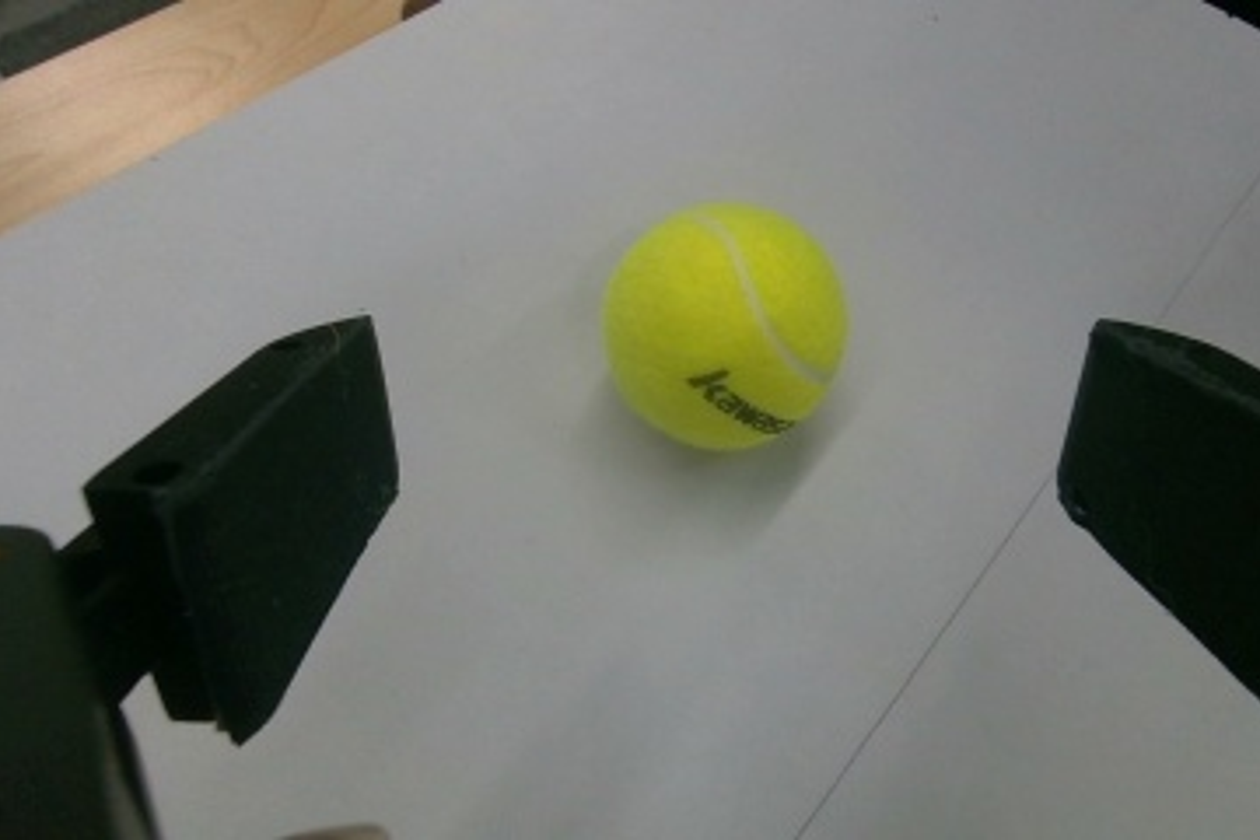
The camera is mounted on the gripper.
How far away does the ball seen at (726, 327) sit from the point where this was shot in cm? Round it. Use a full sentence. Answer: The scene depth at the ball seen at (726, 327) is 18 cm.
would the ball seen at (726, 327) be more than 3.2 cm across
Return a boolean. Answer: true
